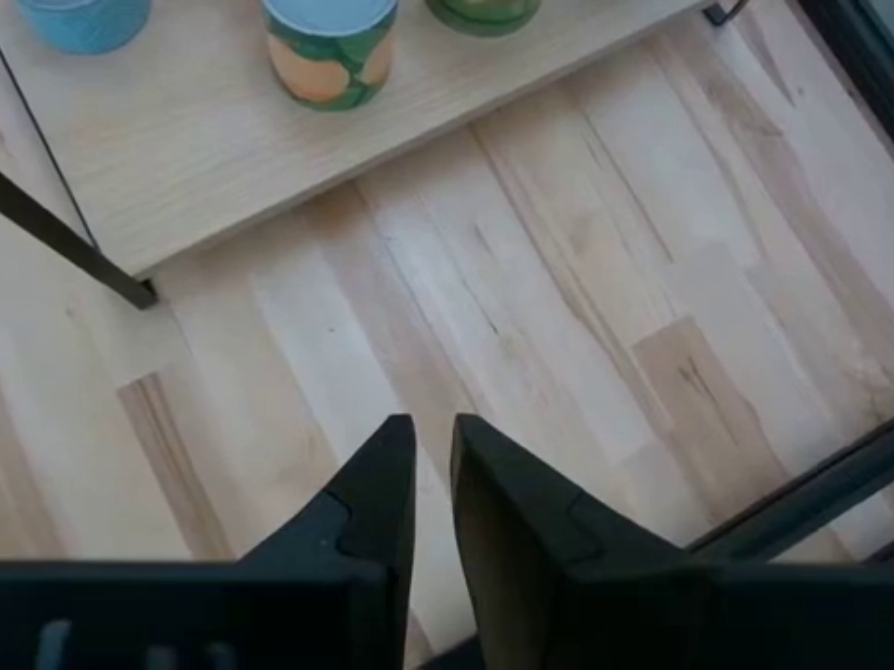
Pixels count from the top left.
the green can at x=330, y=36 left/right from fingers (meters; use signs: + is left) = 0.031
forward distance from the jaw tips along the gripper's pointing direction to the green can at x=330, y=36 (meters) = 0.185
